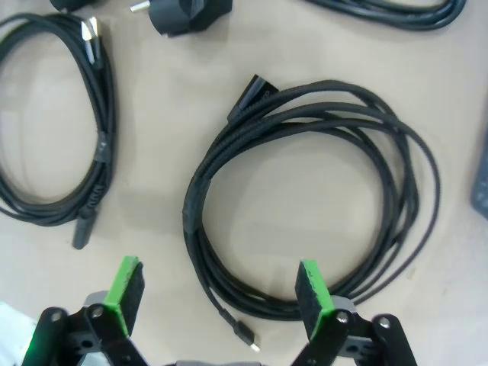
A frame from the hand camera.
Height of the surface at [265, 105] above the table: 0.016 m.
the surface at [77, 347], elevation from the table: 0.112 m.
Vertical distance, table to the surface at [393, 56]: 0.000 m.
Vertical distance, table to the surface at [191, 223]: 0.018 m.
